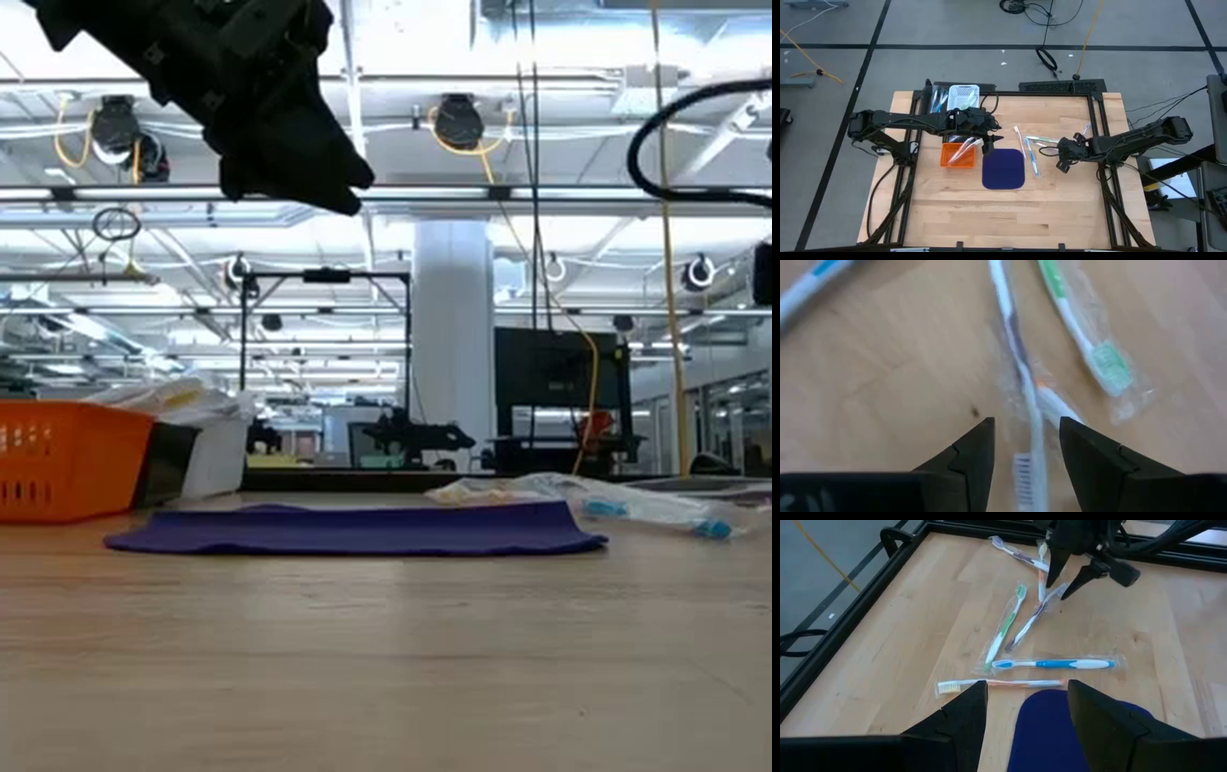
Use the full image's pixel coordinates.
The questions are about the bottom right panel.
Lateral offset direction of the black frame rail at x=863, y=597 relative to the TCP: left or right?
From what I can see, left.
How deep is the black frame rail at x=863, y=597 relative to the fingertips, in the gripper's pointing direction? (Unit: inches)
11.9 in from the fingertips.
